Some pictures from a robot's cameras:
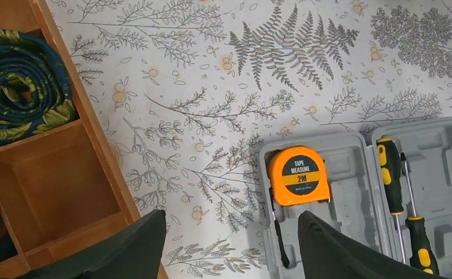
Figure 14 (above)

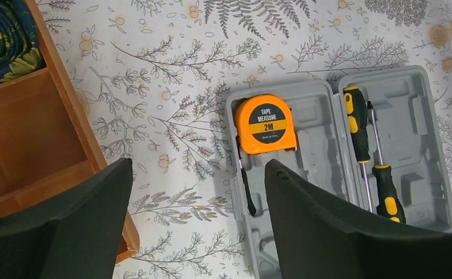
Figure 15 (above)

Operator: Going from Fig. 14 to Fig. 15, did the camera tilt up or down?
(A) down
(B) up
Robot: A
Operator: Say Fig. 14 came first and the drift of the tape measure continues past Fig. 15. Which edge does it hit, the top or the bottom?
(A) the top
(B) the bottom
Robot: A
